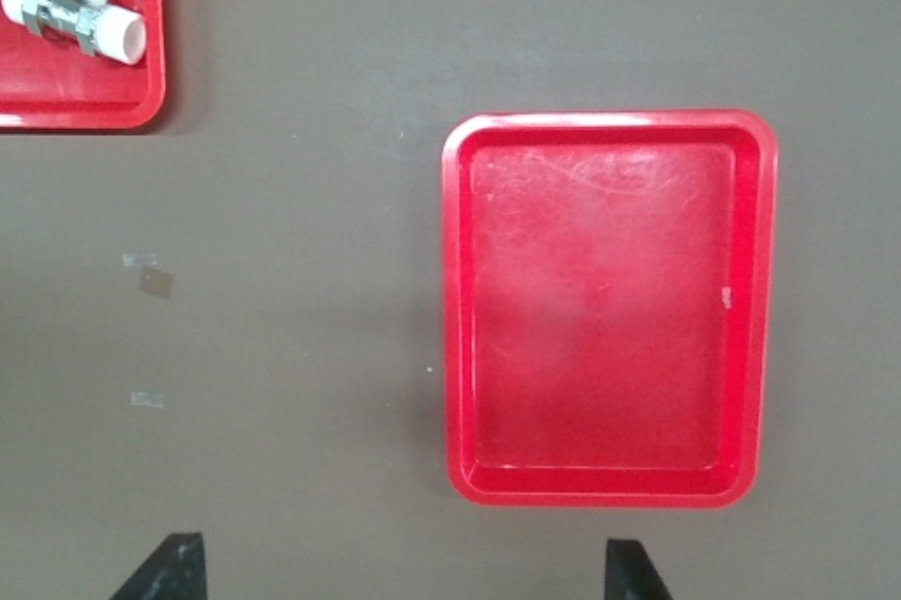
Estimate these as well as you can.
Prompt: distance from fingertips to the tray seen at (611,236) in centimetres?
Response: approx. 45.0 cm

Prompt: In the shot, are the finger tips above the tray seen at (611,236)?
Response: no

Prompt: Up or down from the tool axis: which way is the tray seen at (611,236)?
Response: up

